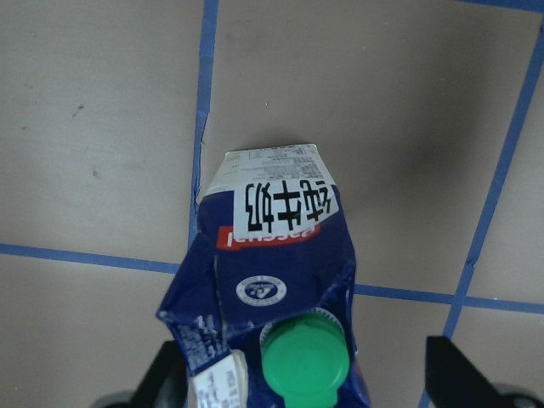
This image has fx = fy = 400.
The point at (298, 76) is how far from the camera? 29.0 cm
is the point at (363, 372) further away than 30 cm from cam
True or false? true
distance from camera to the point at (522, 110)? 29.6 cm
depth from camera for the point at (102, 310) 36.2 cm
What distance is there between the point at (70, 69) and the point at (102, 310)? 21.0 cm
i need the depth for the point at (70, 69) 29.1 cm
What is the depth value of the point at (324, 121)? 30.2 cm
